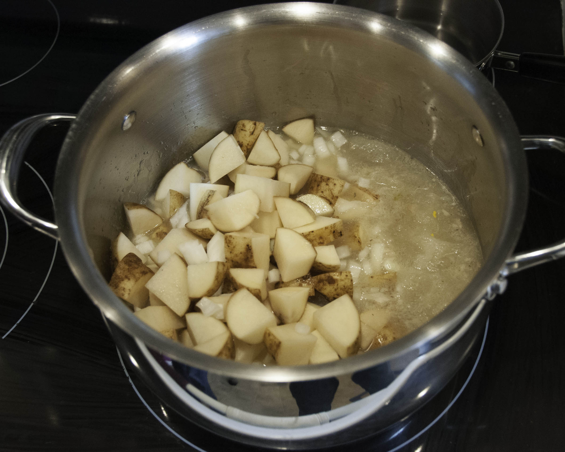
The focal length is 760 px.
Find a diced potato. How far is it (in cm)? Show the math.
Position in the image: (339, 325)
Endpoints: (332, 301), (349, 355)
Span in pixels = √((349 - 332)² + (355 - 301)²) = 57 px
Actual span ≈ 3.2 cm
Depth = focal length · actual span / span in pixels = 760 · 3.2 / 57 = 42.7 cm
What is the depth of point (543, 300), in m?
0.470
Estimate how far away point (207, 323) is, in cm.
42.7
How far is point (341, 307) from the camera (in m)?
0.434
